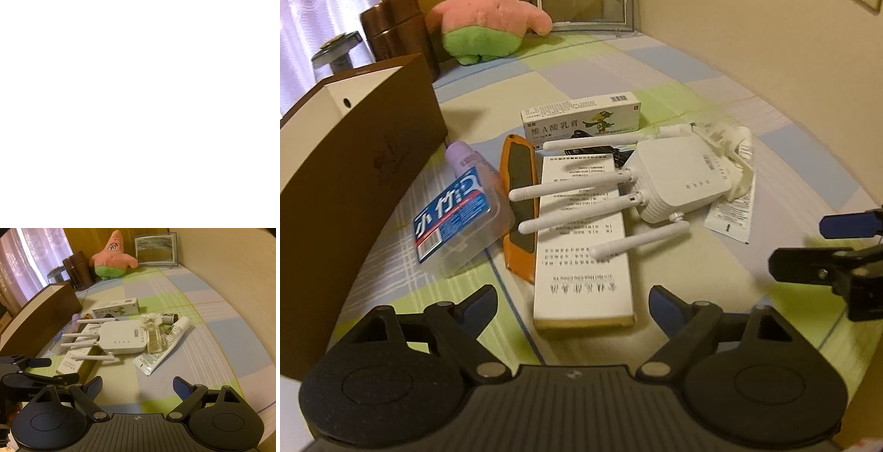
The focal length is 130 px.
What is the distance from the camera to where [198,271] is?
393 mm

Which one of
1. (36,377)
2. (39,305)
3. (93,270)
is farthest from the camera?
(93,270)

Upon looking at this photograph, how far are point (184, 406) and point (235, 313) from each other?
0.330m

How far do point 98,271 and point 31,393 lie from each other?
1.852 ft

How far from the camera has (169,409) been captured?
0.180 metres

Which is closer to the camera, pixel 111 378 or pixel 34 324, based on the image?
pixel 111 378

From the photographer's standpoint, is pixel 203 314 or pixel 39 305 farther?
pixel 39 305

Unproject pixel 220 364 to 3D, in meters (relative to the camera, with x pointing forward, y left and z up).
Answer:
(0.201, -0.154, -0.032)

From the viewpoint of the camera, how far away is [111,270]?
481 mm

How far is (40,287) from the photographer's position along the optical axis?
47.40 inches

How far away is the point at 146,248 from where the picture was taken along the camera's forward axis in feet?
1.564

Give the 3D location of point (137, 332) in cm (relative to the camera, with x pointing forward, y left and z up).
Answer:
(23.4, 0.0, 2.6)

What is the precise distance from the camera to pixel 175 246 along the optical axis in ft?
1.377

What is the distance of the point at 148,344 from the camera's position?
0.221 meters

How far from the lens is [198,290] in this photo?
352mm

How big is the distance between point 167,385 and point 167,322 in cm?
13.5

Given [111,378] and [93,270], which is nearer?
[111,378]

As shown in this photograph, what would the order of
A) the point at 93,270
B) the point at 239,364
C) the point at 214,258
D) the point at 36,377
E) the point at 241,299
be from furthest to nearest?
the point at 93,270
the point at 214,258
the point at 241,299
the point at 239,364
the point at 36,377

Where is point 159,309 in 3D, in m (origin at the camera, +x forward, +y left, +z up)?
(0.327, -0.058, 0.098)

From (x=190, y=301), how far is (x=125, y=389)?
28.4cm

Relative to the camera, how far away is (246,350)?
200mm

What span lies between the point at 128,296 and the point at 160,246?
1.057 ft

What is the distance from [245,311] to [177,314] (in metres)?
0.192
